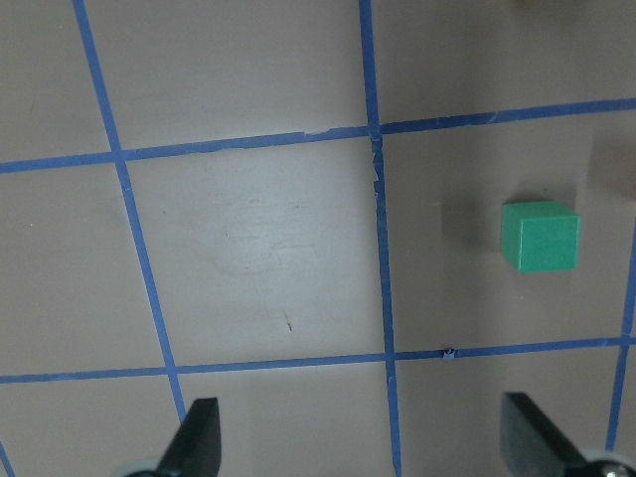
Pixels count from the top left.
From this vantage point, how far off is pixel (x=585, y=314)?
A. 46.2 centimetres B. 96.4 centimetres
A
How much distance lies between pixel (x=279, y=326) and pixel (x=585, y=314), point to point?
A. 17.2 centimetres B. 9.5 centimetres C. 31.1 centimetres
C
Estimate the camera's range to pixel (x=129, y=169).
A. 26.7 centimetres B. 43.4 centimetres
B
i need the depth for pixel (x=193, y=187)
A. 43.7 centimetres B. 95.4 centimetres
A
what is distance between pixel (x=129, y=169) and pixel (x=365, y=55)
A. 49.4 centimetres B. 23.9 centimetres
B
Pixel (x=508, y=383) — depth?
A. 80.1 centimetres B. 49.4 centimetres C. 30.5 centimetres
B
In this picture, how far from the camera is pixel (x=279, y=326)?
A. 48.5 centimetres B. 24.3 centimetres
A
